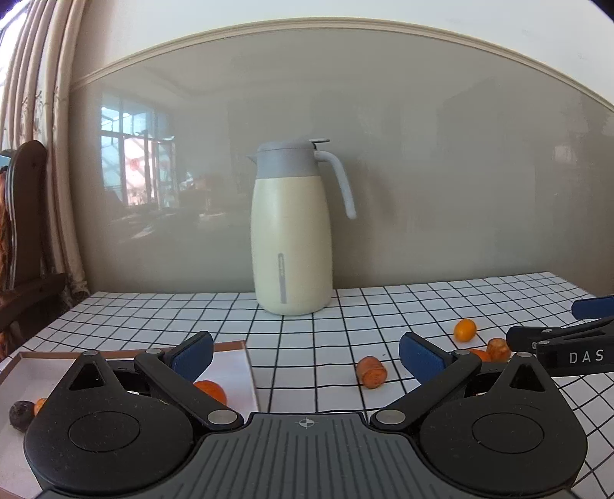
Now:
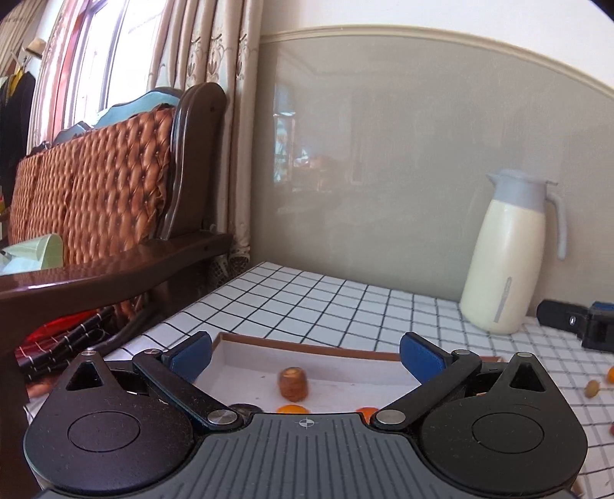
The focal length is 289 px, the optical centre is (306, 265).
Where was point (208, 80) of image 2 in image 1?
[33, 136]
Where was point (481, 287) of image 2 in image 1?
[261, 270]
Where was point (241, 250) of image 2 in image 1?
[77, 285]
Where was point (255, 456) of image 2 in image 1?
on the gripper
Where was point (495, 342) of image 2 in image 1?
[289, 324]
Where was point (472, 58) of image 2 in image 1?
[245, 46]
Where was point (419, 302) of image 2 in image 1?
[219, 299]
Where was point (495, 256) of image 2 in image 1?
[263, 236]
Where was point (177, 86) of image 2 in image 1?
[14, 147]
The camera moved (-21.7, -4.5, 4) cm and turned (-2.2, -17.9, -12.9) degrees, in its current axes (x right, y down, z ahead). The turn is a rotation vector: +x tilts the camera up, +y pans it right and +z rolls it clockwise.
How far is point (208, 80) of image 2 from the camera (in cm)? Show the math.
Same point in image 1: (33, 136)
Lens distortion: too large to triangulate
Depth by eye ~ 54.6 cm
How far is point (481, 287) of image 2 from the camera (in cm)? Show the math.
Same point in image 1: (261, 270)
Lens distortion: too large to triangulate
Depth by eye ~ 41.0 cm
